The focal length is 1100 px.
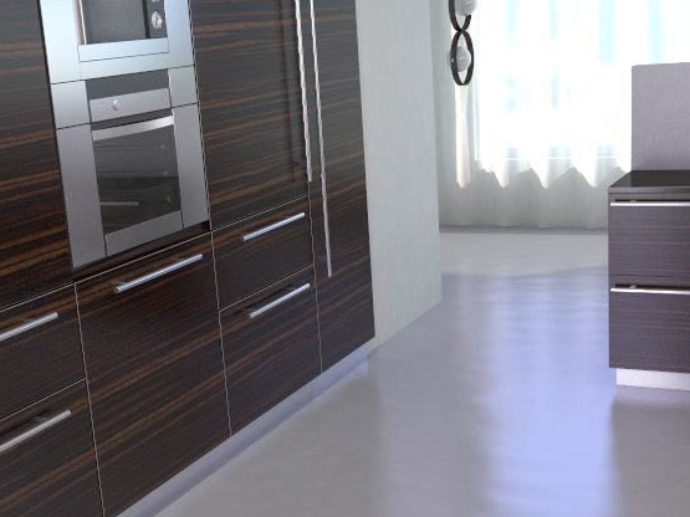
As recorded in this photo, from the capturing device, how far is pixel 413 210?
19.5 feet

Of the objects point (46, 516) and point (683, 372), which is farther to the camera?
point (683, 372)

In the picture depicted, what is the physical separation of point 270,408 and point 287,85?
1309mm

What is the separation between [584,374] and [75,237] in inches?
101

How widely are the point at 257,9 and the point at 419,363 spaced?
189cm

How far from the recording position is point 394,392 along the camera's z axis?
16.0 ft

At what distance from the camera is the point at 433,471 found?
13.1 ft

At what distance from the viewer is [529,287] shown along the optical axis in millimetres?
6557

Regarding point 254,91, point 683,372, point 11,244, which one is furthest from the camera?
point 683,372

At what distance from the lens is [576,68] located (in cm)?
796

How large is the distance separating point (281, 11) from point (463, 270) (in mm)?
3056

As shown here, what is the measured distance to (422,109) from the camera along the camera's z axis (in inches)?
237

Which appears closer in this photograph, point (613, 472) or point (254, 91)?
point (613, 472)

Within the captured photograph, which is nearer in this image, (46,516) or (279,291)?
(46,516)

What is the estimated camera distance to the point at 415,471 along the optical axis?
399cm

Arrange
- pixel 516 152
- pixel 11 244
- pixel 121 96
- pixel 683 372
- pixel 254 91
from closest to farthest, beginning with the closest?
1. pixel 11 244
2. pixel 121 96
3. pixel 254 91
4. pixel 683 372
5. pixel 516 152

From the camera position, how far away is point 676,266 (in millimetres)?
4536

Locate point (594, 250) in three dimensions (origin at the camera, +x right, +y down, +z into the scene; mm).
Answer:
(1629, -48, 7428)

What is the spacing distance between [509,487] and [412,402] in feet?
3.17

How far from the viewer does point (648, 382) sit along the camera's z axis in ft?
15.6

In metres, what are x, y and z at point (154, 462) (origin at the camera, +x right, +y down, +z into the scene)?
(-0.65, 0.70, 3.69)

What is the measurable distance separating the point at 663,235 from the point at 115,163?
227 centimetres

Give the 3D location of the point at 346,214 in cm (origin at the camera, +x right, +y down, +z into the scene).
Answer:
(0, -20, 504)
